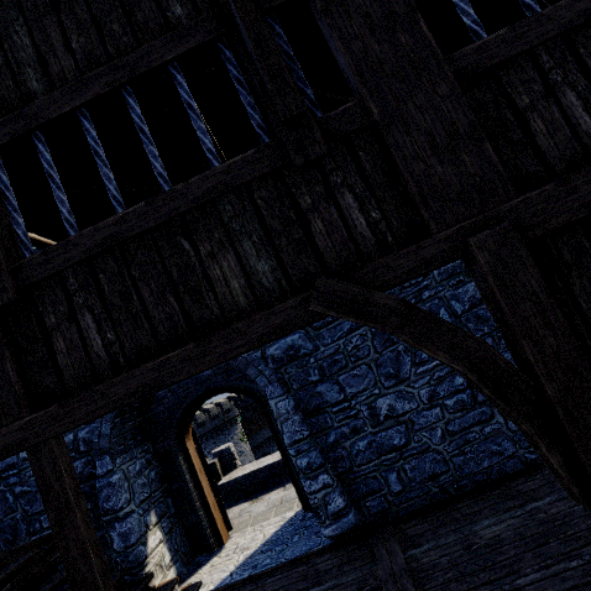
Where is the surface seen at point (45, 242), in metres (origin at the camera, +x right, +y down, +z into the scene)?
(-3.74, -0.78, 5.79)

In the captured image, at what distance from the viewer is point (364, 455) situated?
613cm

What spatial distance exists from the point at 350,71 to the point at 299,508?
7903 mm

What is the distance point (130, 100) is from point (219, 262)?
3.85 feet

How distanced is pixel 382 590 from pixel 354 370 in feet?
9.33

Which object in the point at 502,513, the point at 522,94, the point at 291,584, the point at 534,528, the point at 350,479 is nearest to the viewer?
the point at 522,94

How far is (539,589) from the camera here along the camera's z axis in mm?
3709

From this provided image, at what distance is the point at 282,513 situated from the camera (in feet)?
26.1

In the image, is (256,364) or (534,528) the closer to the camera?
(534,528)

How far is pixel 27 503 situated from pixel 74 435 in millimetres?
1413

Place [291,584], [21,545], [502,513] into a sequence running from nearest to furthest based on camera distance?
[21,545], [502,513], [291,584]

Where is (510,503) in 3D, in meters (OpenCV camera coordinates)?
(2.81, 2.75, 5.24)

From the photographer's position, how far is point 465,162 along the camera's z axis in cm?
217

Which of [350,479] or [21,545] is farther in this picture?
[350,479]

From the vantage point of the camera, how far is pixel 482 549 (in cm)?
456

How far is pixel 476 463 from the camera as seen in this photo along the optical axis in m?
5.99

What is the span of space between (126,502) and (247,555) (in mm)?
2300

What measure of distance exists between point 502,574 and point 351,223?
4174 mm

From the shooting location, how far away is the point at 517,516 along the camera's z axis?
16.2 ft

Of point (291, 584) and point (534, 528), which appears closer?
point (534, 528)

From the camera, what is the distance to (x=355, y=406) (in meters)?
6.23

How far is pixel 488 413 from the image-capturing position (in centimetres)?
606

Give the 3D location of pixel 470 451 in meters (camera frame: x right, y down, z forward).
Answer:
(2.63, 2.37, 6.01)
